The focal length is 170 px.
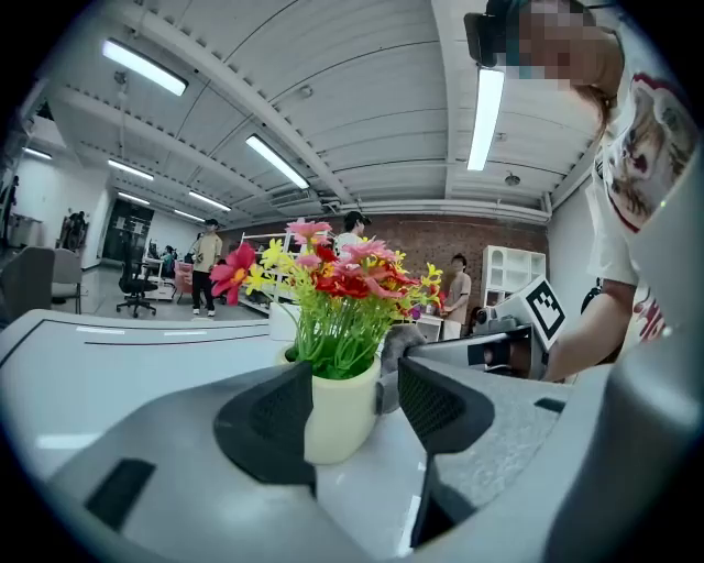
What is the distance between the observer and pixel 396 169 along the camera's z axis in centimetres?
242.1

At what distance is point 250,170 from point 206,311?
3041 millimetres

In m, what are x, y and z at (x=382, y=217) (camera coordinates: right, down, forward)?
(0.566, -1.290, 3.298)

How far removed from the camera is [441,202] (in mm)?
2484

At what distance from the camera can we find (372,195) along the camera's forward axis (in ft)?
10.867

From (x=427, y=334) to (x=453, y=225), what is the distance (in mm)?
2001

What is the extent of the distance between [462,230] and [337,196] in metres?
2.621

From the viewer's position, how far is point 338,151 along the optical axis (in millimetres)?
2200

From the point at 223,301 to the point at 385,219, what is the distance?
4.566 meters

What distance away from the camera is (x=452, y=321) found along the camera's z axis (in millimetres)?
2067

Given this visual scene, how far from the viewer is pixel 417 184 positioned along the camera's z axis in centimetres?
265.9

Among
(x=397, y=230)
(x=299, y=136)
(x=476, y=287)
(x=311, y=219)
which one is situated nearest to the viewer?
(x=299, y=136)

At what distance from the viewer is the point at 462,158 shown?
1.797 m

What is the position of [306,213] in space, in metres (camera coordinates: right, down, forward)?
(-1.262, -1.717, 4.096)

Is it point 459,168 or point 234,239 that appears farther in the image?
point 234,239

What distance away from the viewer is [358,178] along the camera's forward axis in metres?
2.836

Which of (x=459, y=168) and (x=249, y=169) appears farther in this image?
(x=249, y=169)

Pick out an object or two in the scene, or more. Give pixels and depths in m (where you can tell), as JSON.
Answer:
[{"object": "cream flower pot", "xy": [342, 417]}, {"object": "cloth", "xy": [399, 349], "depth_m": 0.162}]
